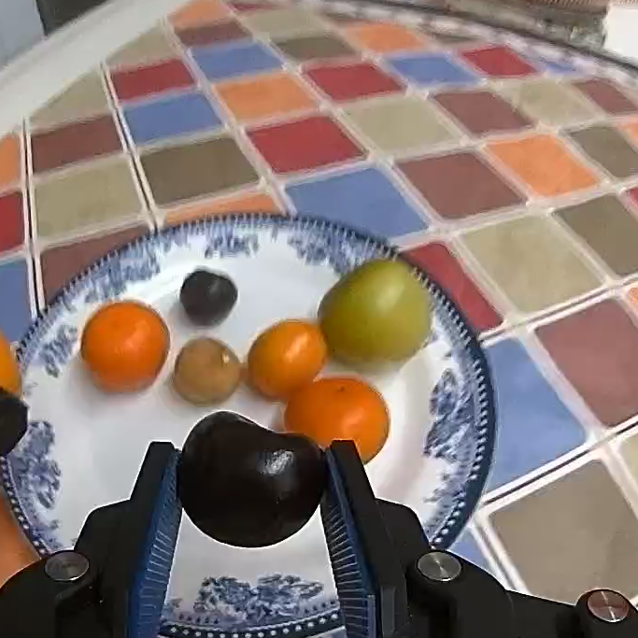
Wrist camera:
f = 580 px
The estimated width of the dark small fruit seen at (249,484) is 2.9 cm.
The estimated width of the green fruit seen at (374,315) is 4.7 cm.
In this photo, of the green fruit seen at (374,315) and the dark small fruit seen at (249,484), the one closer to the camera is the dark small fruit.
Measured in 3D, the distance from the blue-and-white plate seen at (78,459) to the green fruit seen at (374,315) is 13.8 cm.
